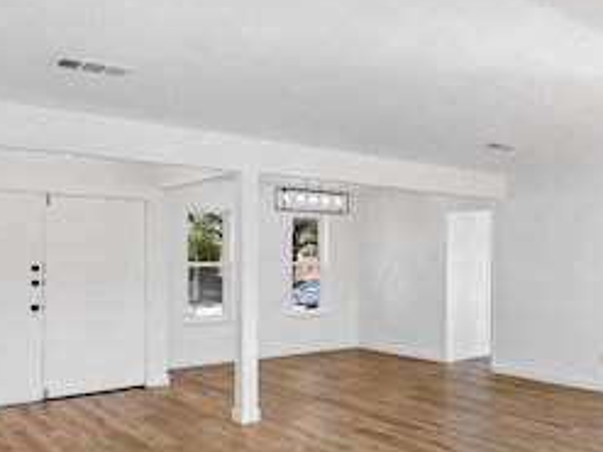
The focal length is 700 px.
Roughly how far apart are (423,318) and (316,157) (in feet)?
11.8

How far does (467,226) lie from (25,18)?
6664 mm

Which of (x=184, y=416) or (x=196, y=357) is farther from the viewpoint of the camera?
(x=196, y=357)

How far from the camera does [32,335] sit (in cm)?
745

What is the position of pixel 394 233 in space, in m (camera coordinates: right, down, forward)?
(1.38, 0.11, 10.02)

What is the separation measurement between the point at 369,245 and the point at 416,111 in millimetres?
5001

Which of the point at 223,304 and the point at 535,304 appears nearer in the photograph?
the point at 535,304

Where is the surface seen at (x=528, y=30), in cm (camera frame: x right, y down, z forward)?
(133, -115, 394)

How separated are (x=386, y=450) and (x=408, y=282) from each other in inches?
191

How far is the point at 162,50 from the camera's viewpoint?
4.35 meters

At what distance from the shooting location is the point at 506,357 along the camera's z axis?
314 inches

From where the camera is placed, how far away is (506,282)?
8027mm

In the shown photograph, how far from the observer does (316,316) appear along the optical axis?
10154 millimetres

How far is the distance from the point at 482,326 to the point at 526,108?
4.66 m

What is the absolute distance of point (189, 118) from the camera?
5776mm

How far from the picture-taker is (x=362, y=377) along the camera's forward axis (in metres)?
8.08

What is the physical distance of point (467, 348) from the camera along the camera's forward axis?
930 cm

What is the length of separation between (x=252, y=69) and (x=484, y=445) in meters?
3.09

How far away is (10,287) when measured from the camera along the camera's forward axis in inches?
291

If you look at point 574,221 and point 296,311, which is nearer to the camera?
point 574,221

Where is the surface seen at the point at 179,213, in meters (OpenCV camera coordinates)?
(-1.34, -0.13, 9.05)
